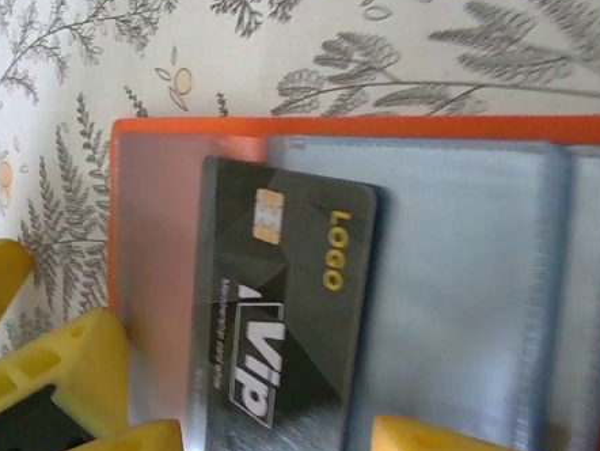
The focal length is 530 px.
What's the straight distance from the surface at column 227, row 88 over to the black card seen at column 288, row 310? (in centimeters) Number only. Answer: 6.1
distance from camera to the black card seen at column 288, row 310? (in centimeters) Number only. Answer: 11.4
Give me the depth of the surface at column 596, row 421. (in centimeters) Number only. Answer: 8.5
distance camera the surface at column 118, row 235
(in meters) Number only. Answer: 0.167
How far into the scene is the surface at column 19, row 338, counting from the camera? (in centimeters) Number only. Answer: 22.9
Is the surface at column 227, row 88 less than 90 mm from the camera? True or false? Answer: False.
